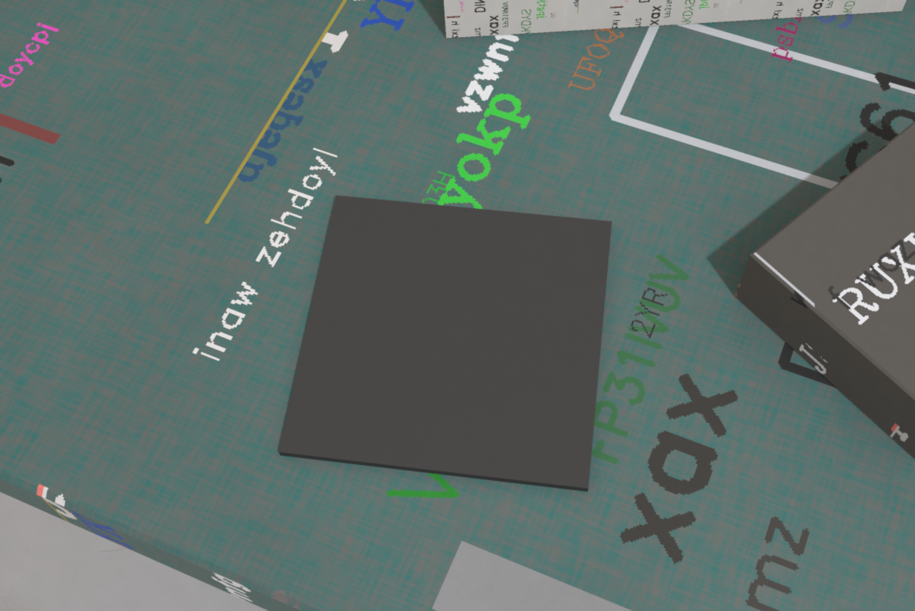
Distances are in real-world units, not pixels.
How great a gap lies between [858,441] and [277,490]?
178 mm

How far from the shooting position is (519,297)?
377 millimetres

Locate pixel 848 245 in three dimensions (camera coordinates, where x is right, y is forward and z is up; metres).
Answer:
(0.120, 0.353, 0.019)

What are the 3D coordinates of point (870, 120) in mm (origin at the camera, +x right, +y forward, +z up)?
(147, 408, 66)

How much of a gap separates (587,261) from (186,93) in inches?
6.44

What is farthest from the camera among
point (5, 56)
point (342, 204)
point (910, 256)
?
point (5, 56)

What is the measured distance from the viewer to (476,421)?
356mm

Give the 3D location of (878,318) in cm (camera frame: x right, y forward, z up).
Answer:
(12.5, 34.1, -0.4)

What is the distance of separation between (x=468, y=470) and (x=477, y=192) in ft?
0.338

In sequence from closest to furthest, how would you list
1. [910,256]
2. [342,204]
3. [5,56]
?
[910,256], [342,204], [5,56]

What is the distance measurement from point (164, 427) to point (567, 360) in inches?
5.09

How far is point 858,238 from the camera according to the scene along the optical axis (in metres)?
0.354

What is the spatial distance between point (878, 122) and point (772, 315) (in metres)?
0.095

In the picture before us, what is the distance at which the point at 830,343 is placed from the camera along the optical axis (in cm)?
34.7

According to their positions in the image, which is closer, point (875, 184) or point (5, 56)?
point (875, 184)

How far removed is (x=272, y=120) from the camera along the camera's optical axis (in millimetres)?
419

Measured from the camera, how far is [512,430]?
0.354 m

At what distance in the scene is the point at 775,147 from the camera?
405 mm

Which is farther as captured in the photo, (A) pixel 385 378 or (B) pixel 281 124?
(B) pixel 281 124

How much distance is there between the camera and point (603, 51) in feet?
1.405

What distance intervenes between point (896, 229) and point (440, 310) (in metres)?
0.145

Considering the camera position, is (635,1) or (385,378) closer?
(385,378)

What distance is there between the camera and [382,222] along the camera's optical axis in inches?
15.45
